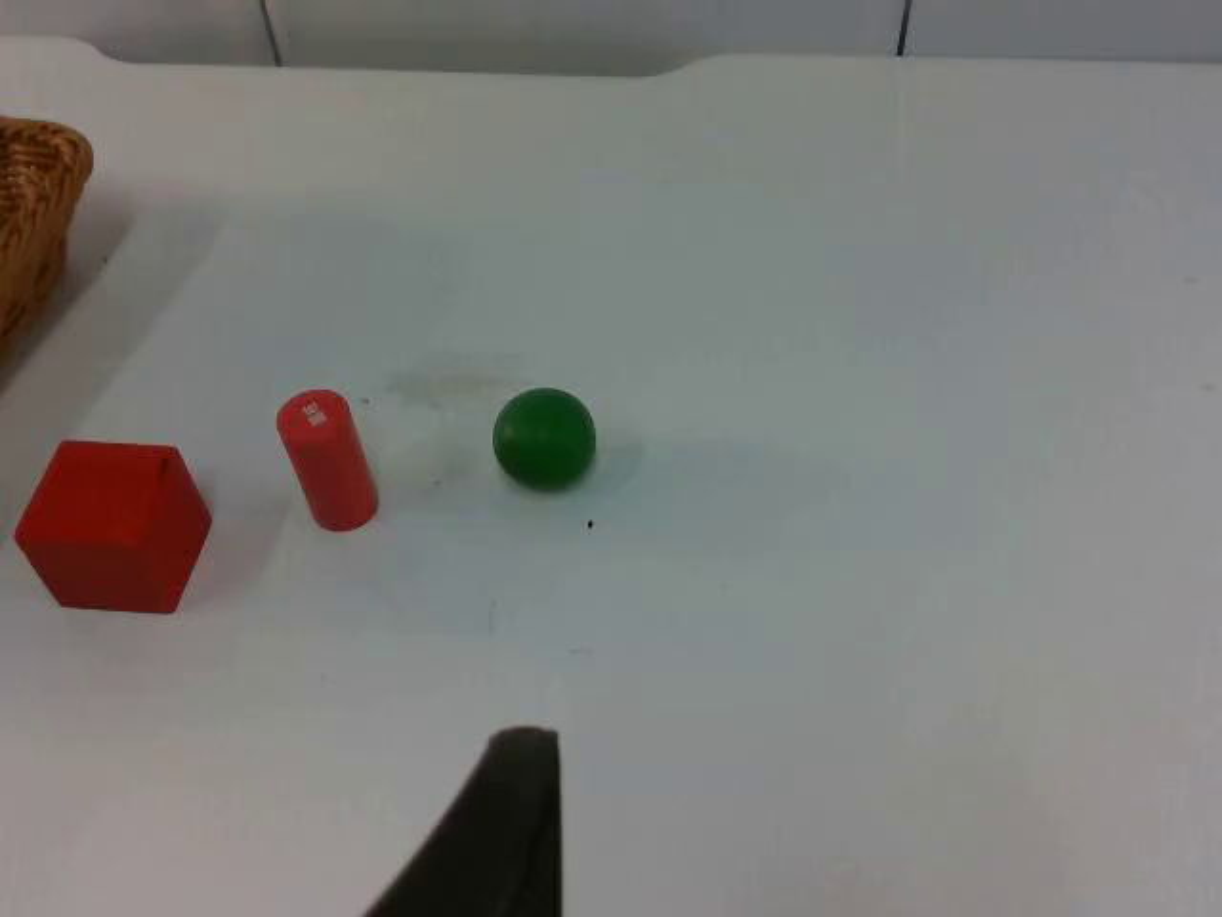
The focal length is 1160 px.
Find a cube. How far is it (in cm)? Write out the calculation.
Pixel: (113, 526)
Endpoints: (107, 610), (118, 444)
Apparent size = sqrt((118 - 107)^2 + (610 - 444)^2) = 166 px
True size: about 6.8 cm
Distance = focal length * true size / apparent size = 1160 * 6.8 / 166 = 47.5 cm
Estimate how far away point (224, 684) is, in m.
0.455
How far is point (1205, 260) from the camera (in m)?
0.590
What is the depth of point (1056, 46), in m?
0.710
